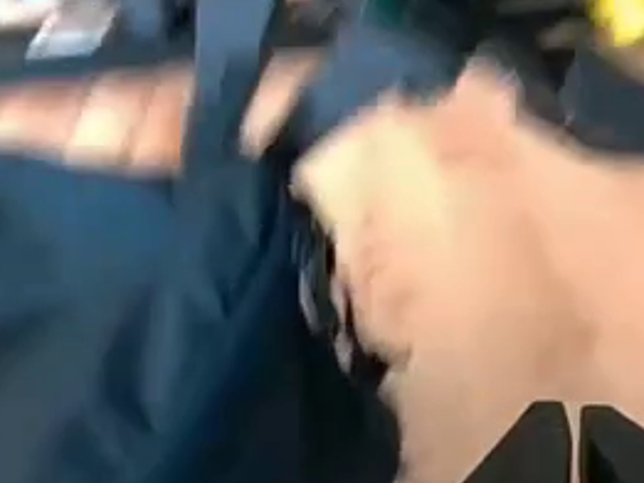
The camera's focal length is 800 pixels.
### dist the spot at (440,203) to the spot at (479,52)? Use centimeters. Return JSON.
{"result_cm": 23.7}

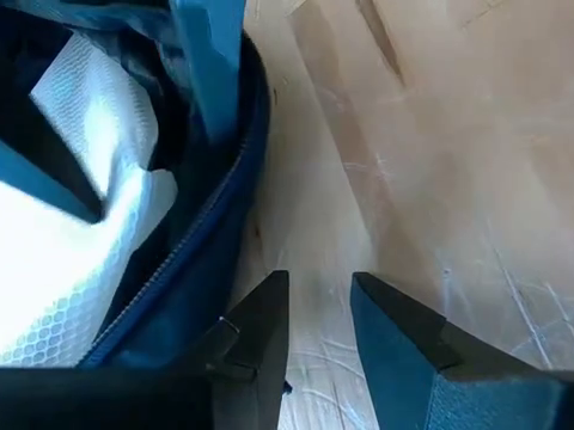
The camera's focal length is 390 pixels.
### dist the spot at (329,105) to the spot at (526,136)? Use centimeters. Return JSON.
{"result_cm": 5.7}

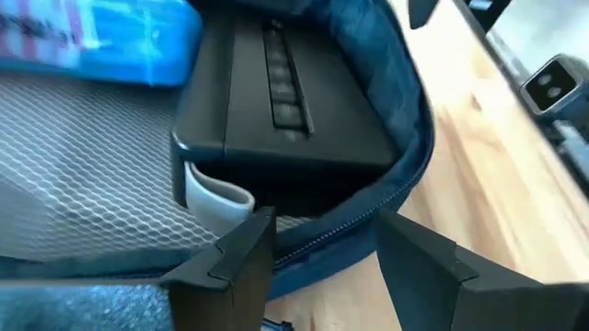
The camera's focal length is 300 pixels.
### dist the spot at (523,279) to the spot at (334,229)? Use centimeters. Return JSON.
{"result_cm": 5.4}

